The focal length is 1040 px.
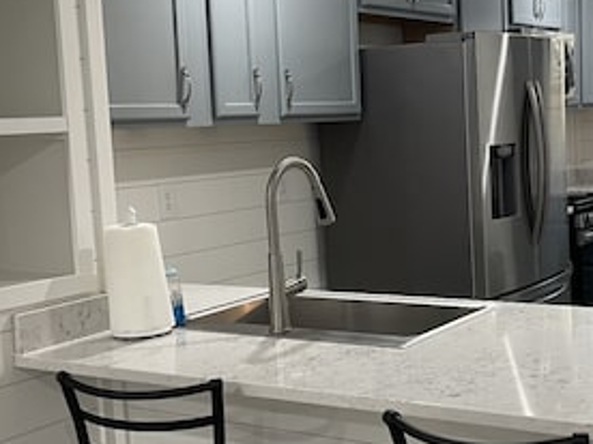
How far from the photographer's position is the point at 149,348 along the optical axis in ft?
8.48

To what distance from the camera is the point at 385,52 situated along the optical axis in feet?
13.7

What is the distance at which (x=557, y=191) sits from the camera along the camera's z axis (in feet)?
15.4

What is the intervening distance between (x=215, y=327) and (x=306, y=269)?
1561 mm

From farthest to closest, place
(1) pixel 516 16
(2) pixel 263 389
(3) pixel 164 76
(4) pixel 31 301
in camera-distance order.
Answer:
1. (1) pixel 516 16
2. (3) pixel 164 76
3. (4) pixel 31 301
4. (2) pixel 263 389

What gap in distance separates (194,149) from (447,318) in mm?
1547

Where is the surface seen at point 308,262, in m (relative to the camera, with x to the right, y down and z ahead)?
(0.05, 0.17, 4.45)

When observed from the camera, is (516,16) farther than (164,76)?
Yes

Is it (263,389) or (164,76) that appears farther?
(164,76)

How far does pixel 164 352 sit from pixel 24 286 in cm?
40

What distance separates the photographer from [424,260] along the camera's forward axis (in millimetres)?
4148

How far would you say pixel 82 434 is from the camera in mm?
2375

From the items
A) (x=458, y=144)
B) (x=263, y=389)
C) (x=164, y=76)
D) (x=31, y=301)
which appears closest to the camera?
(x=263, y=389)

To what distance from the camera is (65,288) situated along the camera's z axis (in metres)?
2.73

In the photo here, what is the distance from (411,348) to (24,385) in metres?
0.99

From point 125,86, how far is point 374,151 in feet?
4.32

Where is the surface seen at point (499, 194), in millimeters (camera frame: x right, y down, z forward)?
(832, -115, 4210)

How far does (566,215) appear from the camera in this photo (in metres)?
4.81

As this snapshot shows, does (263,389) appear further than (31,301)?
No

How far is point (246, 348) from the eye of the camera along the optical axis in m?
2.49

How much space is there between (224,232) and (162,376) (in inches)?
72.3

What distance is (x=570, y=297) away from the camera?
510cm

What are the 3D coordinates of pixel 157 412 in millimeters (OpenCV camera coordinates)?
(-359, 502, 2781)
